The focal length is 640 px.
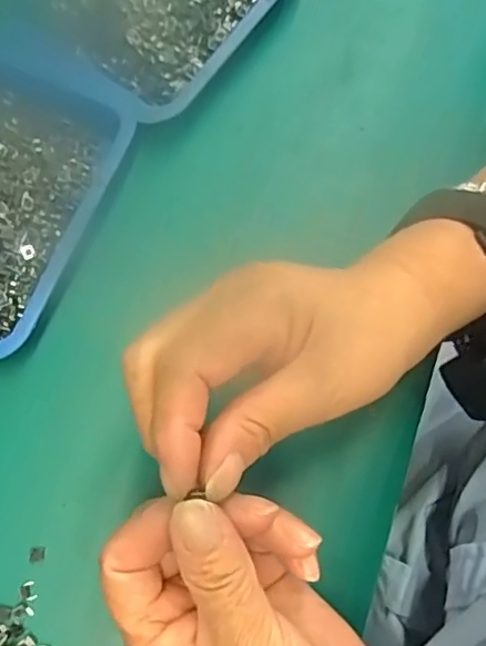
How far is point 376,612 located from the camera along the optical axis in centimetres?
38.5

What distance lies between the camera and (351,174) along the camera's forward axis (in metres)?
0.362

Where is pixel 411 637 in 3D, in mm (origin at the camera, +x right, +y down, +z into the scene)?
(98, 183, 362)

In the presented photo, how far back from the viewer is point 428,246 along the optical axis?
10.62 inches

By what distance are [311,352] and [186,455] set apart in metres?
0.055

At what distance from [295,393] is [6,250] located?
0.613ft

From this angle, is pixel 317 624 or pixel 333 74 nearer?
pixel 317 624

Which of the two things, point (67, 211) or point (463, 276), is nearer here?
point (463, 276)

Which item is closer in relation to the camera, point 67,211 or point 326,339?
point 326,339

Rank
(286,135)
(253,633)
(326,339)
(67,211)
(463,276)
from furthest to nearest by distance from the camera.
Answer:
(286,135) > (67,211) > (463,276) > (326,339) > (253,633)

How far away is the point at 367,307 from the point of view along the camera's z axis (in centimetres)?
22.7

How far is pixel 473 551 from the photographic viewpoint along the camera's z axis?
296 mm

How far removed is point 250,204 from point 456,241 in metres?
0.124

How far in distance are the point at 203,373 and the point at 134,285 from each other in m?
0.167

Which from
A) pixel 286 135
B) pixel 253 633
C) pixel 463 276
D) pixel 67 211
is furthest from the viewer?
pixel 286 135

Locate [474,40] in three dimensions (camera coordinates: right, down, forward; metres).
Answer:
(0.124, -0.152, 0.384)

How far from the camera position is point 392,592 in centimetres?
37.1

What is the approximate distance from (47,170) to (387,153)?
7.20 inches

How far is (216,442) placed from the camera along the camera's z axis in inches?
7.97

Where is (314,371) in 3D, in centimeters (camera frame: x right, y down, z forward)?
(2.4, 1.7, 21.8)

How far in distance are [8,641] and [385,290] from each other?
22.6cm

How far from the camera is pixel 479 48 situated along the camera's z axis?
1.252ft

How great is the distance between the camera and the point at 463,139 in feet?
1.217
